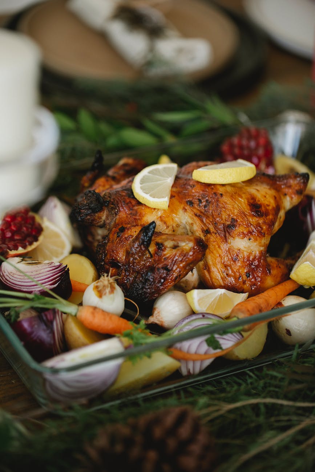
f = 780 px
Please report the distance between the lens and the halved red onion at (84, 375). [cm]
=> 60.3
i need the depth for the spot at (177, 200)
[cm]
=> 73.2
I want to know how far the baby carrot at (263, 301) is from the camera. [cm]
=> 69.5
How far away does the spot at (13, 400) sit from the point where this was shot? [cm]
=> 66.4
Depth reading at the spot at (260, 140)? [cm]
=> 90.3
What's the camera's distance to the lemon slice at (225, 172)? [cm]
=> 73.7
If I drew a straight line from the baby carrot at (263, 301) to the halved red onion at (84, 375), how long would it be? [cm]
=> 18.3
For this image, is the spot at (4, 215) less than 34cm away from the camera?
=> No.
